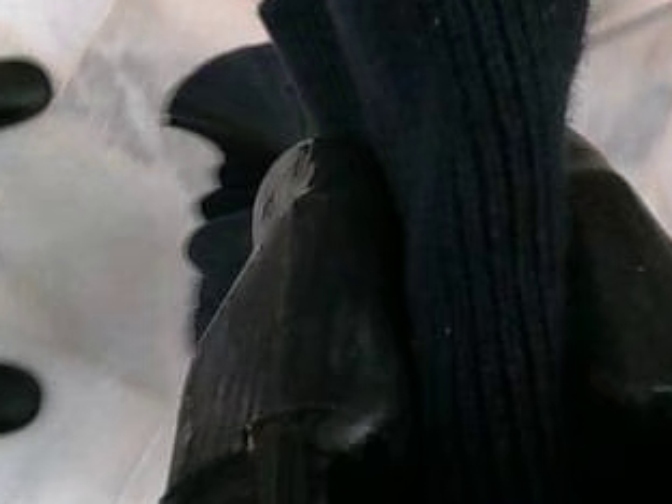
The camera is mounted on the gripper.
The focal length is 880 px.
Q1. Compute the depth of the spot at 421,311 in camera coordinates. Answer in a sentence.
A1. I'd say 0.061 m.

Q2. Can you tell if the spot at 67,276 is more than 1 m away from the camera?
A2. No

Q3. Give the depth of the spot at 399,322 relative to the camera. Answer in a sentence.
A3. I'd say 0.062 m.

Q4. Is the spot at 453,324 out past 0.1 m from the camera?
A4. No

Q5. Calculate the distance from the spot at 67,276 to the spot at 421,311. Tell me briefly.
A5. Roughly 0.809 m.

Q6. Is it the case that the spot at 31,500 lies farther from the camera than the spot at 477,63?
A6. Yes

